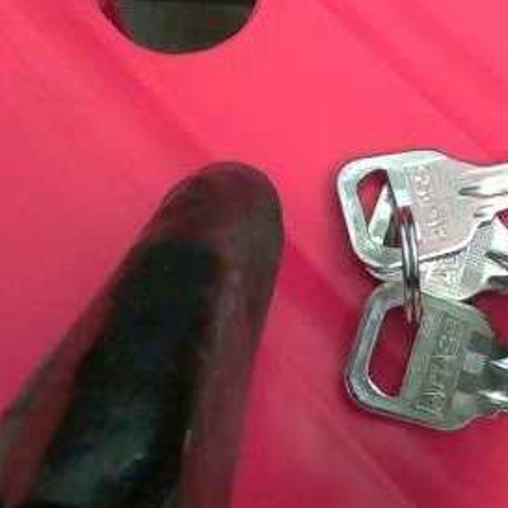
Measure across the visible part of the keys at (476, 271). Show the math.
Actual size ≈ 3.9 cm
Opposite edges: (476, 164), (476, 419)
Size in the image = 419 − 164 = 255 px
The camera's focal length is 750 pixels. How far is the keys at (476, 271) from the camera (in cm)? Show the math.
Distance from the camera = focal length × actual size ÷ size in the image = 750 × 3.9 ÷ 255 = 11.5 cm
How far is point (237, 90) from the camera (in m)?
0.125
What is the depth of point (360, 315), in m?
0.113
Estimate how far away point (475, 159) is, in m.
0.122
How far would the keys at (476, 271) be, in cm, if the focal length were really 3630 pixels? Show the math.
Distance from the camera = focal length × actual size ÷ size in the image = 3630 × 3.9 ÷ 255 = 55.5 cm
